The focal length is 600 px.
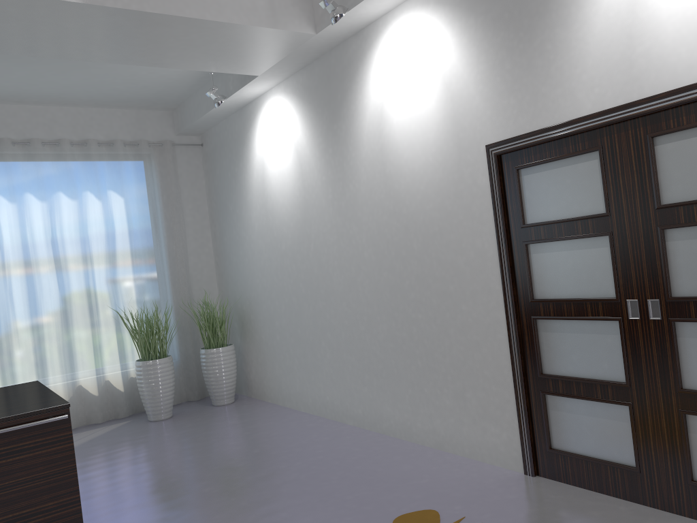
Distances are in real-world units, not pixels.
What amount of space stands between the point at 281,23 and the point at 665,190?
2917mm

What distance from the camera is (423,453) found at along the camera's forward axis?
436 cm

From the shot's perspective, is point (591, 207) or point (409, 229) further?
point (409, 229)

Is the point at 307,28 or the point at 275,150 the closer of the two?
the point at 307,28

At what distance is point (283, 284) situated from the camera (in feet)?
20.0

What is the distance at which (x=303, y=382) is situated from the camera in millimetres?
5956

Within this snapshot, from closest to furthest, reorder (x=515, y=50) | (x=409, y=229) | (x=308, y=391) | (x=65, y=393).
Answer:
(x=515, y=50)
(x=409, y=229)
(x=308, y=391)
(x=65, y=393)

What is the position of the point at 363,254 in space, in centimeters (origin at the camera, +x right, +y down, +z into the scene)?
(12, -6, 493)

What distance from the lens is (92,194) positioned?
671 cm

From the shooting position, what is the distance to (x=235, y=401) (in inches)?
272

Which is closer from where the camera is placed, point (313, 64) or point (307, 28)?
point (307, 28)

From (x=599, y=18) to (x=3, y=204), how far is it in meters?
5.79

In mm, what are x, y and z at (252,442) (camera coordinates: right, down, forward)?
(-822, 1548, 5151)

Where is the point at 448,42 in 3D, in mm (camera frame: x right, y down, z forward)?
(652, -1422, 3922)

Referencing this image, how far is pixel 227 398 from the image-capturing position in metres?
6.76

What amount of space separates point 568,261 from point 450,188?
979 mm

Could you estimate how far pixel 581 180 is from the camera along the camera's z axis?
3.28 metres

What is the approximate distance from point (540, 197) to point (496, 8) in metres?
1.16

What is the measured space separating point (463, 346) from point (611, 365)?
1.06 metres

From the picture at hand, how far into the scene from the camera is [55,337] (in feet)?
20.9

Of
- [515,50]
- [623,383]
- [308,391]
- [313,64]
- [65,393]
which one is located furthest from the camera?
[65,393]

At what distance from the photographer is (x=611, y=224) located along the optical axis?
3141 mm

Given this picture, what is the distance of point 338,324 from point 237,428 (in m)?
1.43
